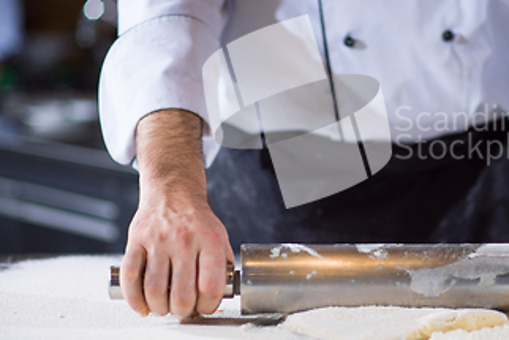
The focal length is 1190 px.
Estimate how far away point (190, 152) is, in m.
1.15
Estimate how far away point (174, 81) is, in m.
1.18
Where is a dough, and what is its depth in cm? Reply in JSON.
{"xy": [388, 323], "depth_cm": 103.8}
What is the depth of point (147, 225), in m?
1.06
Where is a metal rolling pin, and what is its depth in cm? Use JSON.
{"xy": [378, 275], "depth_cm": 106.9}
